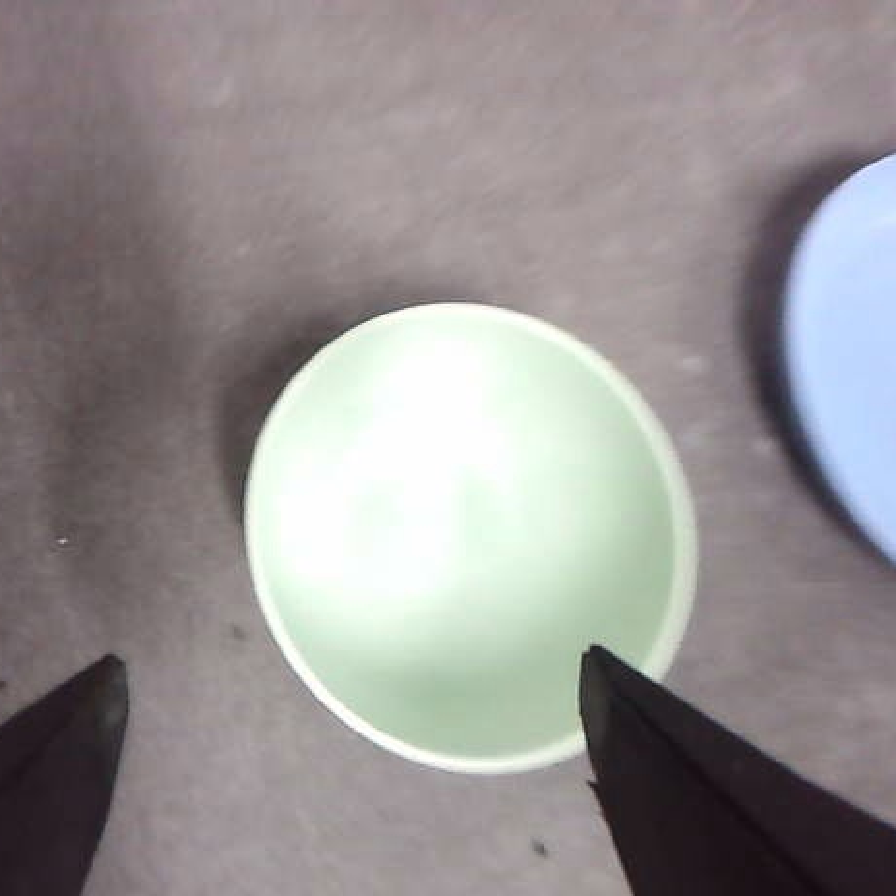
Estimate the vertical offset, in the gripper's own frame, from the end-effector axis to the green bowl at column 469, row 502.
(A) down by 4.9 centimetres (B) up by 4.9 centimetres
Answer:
A
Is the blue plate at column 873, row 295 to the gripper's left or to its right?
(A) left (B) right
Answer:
B
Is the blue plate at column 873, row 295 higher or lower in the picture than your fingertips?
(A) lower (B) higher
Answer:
B
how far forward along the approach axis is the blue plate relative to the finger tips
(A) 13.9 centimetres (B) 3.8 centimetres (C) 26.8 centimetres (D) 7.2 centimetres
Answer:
C
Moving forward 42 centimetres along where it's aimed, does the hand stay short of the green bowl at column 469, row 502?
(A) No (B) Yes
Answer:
A
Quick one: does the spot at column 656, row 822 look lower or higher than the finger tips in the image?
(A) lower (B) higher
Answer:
A
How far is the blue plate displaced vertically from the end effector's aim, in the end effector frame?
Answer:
up by 0.8 centimetres
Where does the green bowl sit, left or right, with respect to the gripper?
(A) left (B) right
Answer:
B
